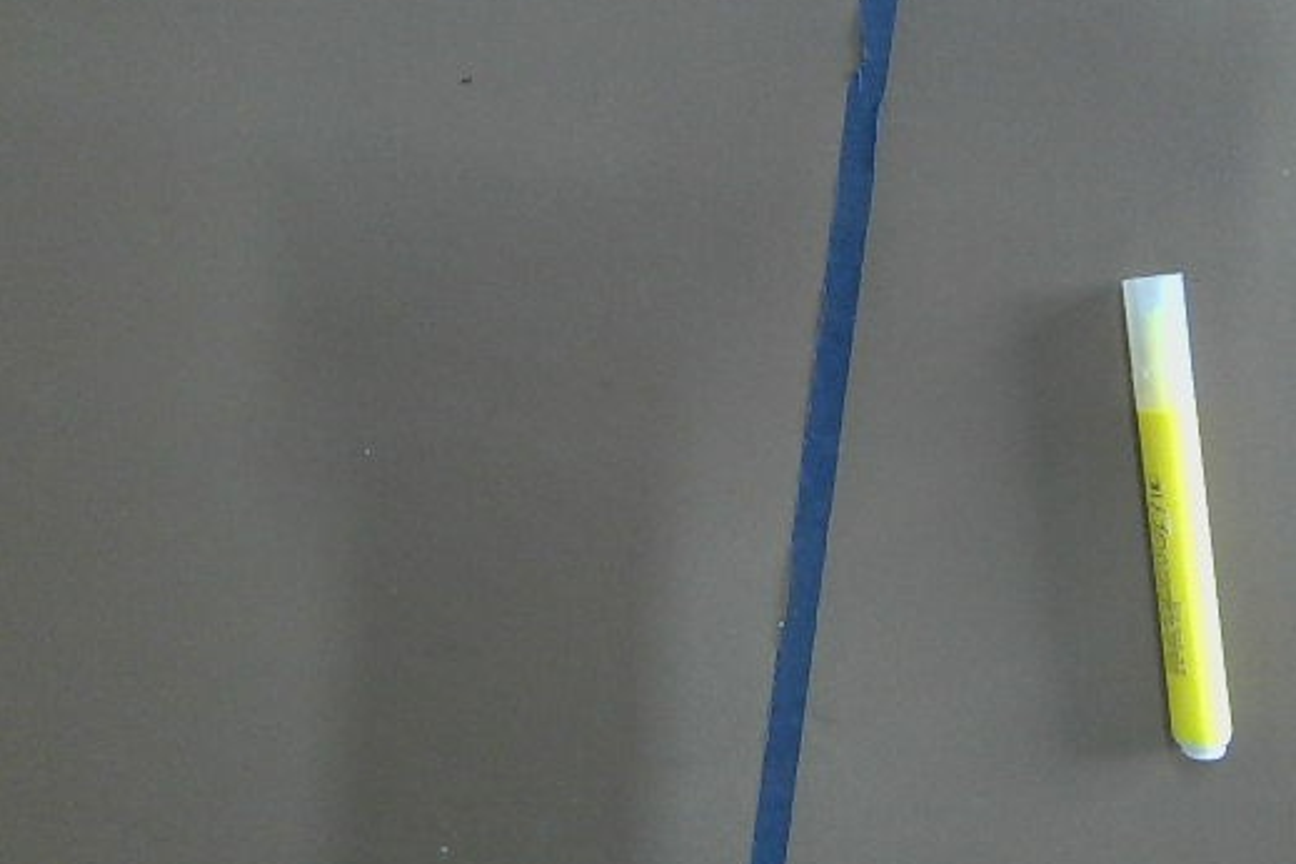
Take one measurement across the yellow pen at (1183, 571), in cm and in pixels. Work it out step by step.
Real span ≈ 13.4 cm
Edge pixels: (1152, 278), (1204, 760)
Apparent span = √((1204 - 1152)² + (760 - 278)²) = 485 px
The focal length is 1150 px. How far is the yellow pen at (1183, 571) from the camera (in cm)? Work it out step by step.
Depth = focal length × real span / apparent span = 1150 × 13.4 / 485 = 31.8 cm
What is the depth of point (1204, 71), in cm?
31.3
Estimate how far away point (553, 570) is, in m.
0.326
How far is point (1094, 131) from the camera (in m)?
0.315
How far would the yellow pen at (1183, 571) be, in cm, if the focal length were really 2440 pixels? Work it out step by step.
Depth = focal length × real span / apparent span = 2440 × 13.4 / 485 = 67.4 cm
